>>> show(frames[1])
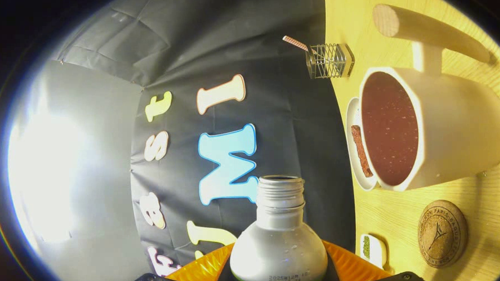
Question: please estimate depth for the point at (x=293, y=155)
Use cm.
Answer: The point at (x=293, y=155) sits about 64.3 centimetres away.

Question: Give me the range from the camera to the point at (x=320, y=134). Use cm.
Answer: 62.8 centimetres or so.

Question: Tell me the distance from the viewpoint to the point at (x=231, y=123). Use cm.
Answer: That's 80.1 centimetres.

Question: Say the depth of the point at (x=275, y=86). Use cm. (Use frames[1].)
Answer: The depth is 76.3 centimetres.

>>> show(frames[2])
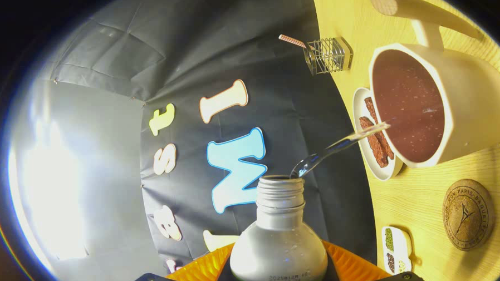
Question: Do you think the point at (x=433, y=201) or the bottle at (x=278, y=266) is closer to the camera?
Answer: The bottle at (x=278, y=266) sits closer.

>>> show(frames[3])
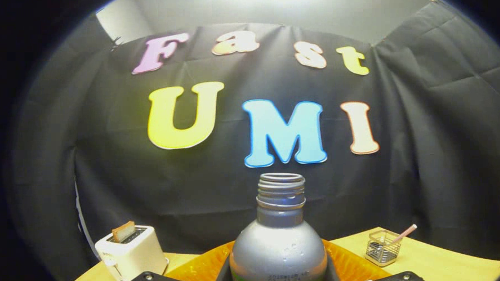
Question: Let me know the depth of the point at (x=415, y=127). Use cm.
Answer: The camera is 67.1 centimetres from the point at (x=415, y=127).

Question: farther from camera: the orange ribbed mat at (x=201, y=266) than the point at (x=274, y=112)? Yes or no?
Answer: No

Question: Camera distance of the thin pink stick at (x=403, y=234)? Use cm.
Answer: 27.4 centimetres or so.

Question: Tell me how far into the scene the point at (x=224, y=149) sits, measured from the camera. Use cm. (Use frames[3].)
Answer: The point at (x=224, y=149) sits about 66.8 centimetres away.

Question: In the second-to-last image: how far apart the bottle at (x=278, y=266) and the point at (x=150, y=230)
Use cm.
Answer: It comes to 129.8 centimetres.

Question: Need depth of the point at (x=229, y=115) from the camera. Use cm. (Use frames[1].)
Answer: 82.1 centimetres or so.

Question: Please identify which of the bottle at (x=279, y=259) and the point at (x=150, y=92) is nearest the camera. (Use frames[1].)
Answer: I'd say the bottle at (x=279, y=259).

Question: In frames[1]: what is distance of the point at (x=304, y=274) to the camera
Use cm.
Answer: The point at (x=304, y=274) sits about 7.0 centimetres away.

